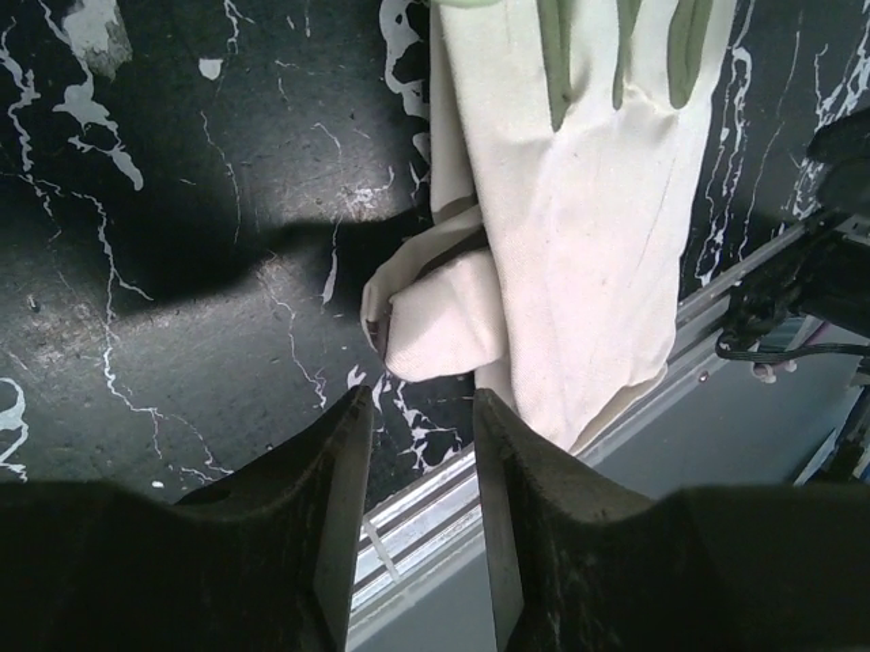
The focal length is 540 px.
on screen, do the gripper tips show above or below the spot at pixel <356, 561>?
The gripper tips appear above the spot at pixel <356, 561> in the picture.
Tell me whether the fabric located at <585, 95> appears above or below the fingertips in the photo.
The fabric located at <585, 95> appears above the fingertips in the photo.
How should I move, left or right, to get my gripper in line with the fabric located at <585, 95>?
My answer: right.
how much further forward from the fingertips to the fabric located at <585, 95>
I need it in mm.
86mm in the pointing direction.
